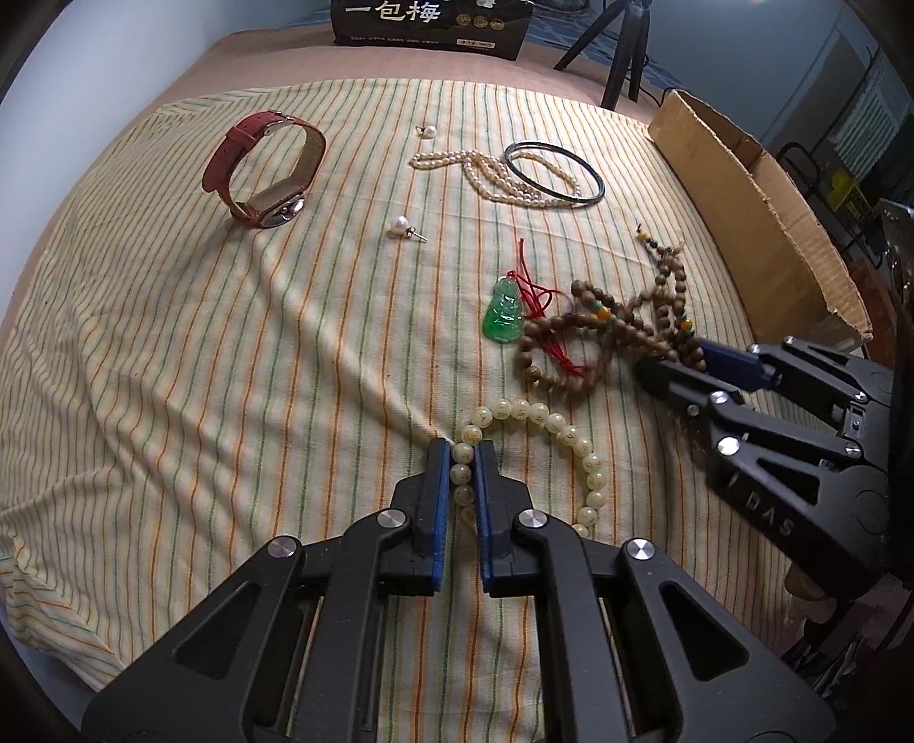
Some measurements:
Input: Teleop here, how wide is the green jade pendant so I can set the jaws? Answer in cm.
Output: 1.5 cm
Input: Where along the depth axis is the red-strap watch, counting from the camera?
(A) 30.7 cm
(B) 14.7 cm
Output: B
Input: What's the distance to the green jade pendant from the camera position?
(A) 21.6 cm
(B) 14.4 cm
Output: B
